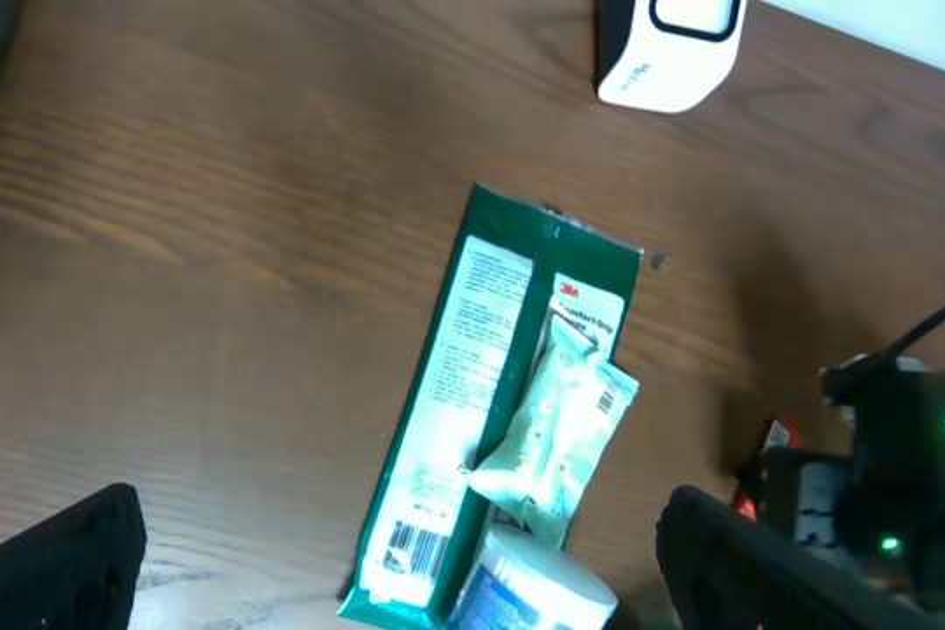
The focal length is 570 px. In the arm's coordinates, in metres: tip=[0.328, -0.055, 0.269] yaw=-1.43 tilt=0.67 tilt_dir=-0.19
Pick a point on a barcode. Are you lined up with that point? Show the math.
Barcode: pixel (417, 545)
Going straight down, the gripper lands at: (285, 440)
Error right in the picture ≈ 0.085 m
Error up in the picture ≈ -0.065 m
Picture right, in the arm's axes = (cos(yaw), sin(yaw)) = (cos(-1.43), sin(-1.43)) = (0.140, -0.990)
Picture up, in the arm's axes = (-sin(yaw), cos(yaw)) = (0.990, 0.140)
Move = error right × picture right + error up × picture up = 0.085 × (0.140, -0.990) + (-0.065) × (0.990, 0.140) = (-0.052, -0.093) m
New position = tip + move = (0.328, -0.055) + (-0.052, -0.093) = (0.276, -0.148) m
Distance to move = √((-0.052)² + (-0.093)²) = 0.107 m
Lined up (within 0.02 m)? 0.107 ≥ 0.02, so no
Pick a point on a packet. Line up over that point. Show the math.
Packet: pixel (534, 475)
Going straight down, the gripper lands at: (285, 440)
Error right in the picture ≈ 0.150 m
Error up in the picture ≈ -0.019 m
Picture right, in the arm's axes = (cos(yaw), sin(yaw)) = (cos(-1.43), sin(-1.43)) = (0.140, -0.990)
Picture up, in the arm's axes = (-sin(yaw), cos(yaw)) = (0.990, 0.140)
Move = error right × picture right + error up × picture up = 0.150 × (0.140, -0.990) + (-0.019) × (0.990, 0.140) = (0.002, -0.151) m
New position = tip + move = (0.328, -0.055) + (0.002, -0.151) = (0.330, -0.206) m
Distance to move = √(0.002² + (-0.151)²) = 0.151 m
Lined up before the move (within 0.02 m)? 0.151 ≥ 0.02, so no
